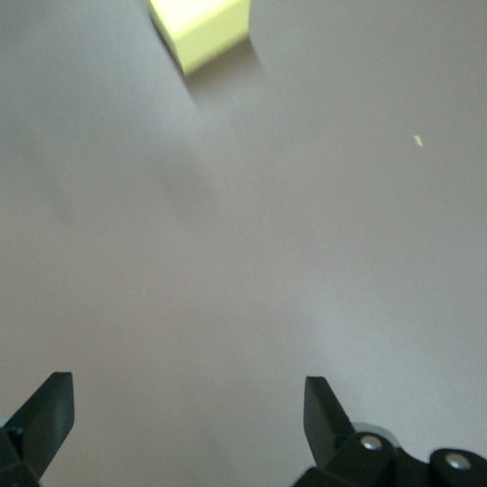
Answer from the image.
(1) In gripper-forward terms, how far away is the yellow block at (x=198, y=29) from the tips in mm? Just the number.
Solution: 116
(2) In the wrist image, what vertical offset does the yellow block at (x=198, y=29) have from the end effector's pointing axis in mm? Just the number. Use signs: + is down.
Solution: -199
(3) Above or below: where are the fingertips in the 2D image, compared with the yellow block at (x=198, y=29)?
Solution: below
